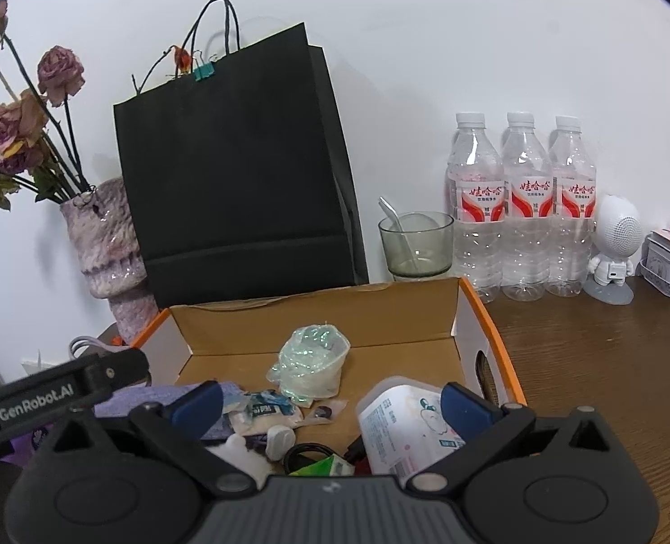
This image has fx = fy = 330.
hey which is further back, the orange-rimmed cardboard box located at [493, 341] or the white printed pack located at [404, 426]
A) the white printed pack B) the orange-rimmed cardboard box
B
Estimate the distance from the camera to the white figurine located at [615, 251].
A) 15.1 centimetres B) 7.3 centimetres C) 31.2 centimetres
C
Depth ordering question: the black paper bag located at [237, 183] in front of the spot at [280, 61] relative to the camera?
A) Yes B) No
B
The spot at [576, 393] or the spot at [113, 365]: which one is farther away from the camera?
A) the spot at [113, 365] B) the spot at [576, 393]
B
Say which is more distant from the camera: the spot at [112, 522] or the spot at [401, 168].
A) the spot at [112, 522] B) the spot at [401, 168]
B
